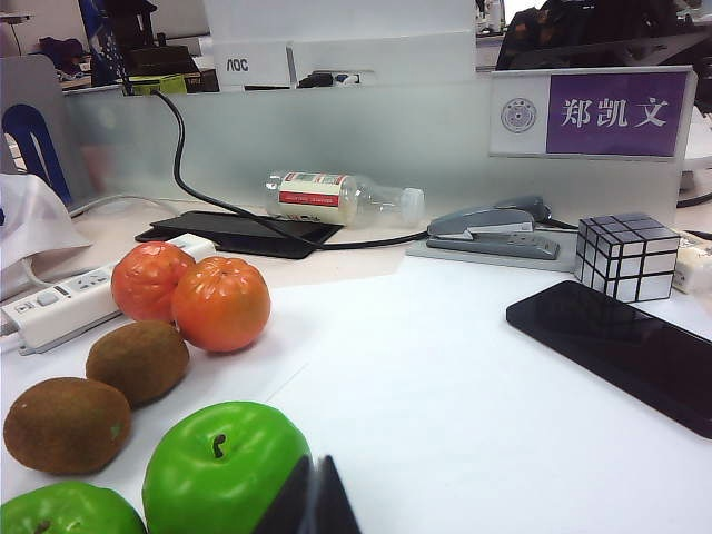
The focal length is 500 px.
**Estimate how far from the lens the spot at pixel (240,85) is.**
37 inches.

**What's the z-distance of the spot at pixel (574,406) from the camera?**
13 inches.

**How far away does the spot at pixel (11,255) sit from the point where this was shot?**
22 inches.

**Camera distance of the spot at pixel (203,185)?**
31 inches.

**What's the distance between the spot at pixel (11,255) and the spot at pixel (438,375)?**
19 inches.

